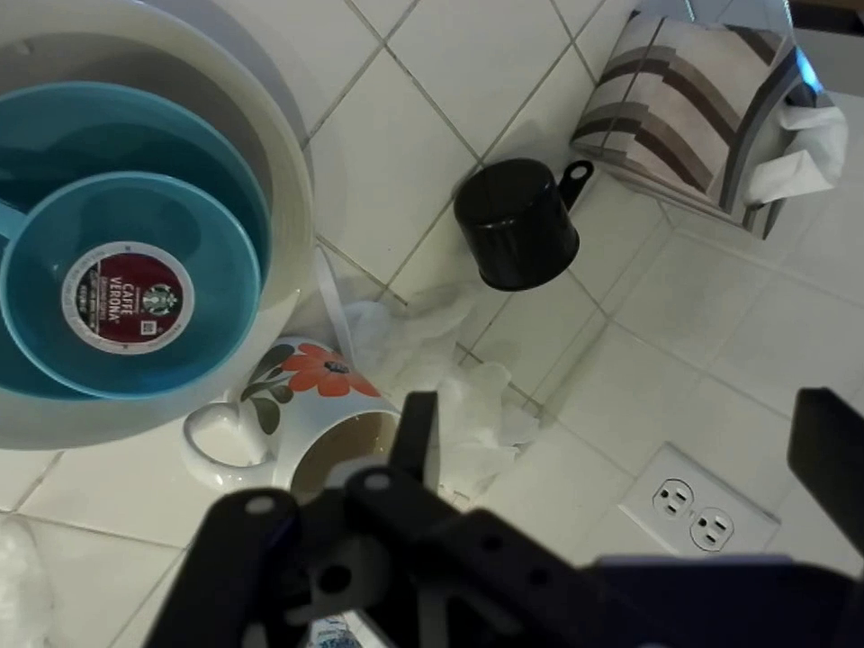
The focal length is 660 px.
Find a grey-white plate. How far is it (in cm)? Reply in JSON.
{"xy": [295, 216], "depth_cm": 39.6}
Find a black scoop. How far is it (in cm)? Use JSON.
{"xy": [516, 226], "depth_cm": 43.0}
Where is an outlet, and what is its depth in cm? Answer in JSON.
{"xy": [698, 507], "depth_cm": 53.8}
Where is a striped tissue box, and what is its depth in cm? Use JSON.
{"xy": [678, 108], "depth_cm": 45.4}
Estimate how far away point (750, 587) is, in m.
0.09
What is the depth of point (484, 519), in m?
0.10
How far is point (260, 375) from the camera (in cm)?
40.9
